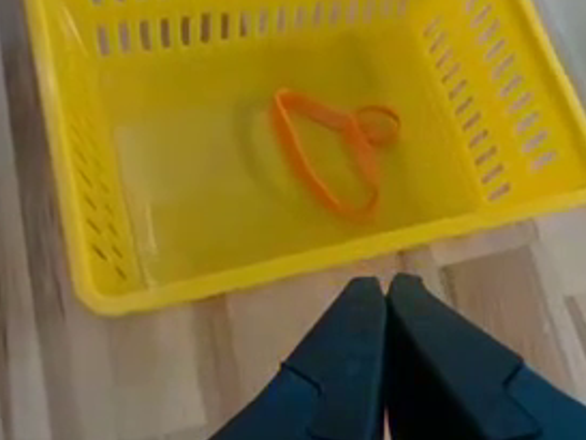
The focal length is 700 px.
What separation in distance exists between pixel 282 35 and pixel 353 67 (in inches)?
1.16

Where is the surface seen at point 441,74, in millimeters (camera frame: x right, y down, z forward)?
(57, -56, 261)

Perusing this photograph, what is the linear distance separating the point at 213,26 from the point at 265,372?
11.9cm

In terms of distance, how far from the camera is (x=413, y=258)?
0.801ft

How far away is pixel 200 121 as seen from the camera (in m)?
0.24

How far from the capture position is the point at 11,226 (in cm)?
22.5

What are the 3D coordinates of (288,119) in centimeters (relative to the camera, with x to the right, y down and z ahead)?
(-0.1, -3.5, 24.3)

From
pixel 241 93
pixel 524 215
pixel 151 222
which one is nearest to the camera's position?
pixel 524 215

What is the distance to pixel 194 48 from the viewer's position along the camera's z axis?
25.0cm

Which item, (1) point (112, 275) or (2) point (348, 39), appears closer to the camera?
(1) point (112, 275)

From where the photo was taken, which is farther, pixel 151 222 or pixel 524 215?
pixel 151 222

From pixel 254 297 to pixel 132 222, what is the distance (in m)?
0.05

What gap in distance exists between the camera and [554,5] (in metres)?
0.30

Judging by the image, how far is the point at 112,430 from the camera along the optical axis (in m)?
0.21

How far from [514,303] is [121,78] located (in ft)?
0.52

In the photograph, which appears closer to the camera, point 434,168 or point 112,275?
point 112,275

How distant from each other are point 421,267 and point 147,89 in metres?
0.12

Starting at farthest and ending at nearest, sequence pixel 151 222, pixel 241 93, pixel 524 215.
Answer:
pixel 241 93 > pixel 151 222 > pixel 524 215

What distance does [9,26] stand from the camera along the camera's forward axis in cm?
24.9

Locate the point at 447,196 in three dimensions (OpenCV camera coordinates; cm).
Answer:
(5.6, -0.9, 25.0)

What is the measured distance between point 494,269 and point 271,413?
0.649ft

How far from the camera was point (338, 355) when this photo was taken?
0.08m

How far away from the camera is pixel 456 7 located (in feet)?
0.81
